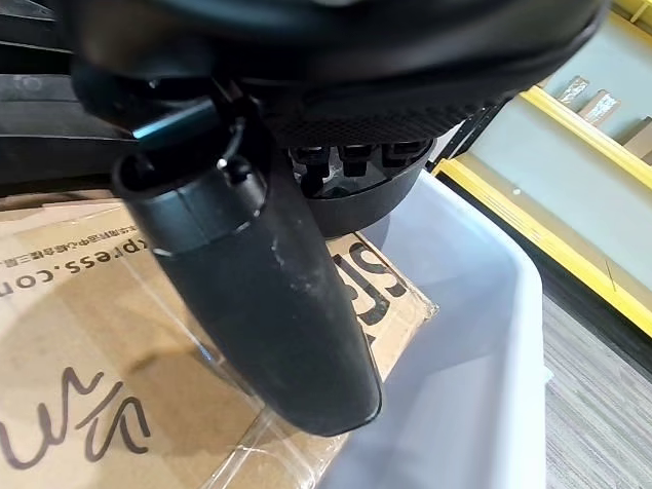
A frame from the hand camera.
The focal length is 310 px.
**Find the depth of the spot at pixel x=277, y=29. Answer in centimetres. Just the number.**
4.5

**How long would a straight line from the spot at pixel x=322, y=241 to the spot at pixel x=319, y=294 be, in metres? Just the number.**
0.012

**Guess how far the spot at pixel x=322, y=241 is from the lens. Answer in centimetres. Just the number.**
7.3

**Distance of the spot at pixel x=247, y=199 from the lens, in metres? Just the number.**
0.056

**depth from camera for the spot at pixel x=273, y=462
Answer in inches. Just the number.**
4.2

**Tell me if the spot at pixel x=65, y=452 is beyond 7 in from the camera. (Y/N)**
N.

